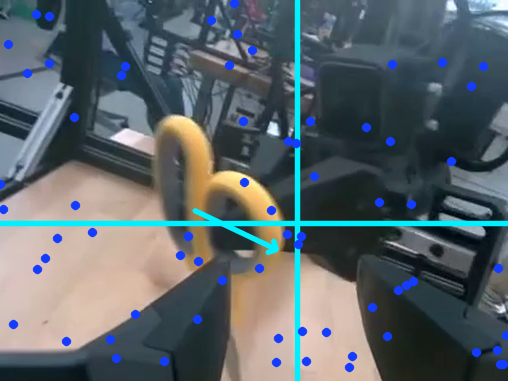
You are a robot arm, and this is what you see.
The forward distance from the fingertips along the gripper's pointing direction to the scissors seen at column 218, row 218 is 5.9 centimeters.
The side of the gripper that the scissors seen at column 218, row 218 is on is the left.
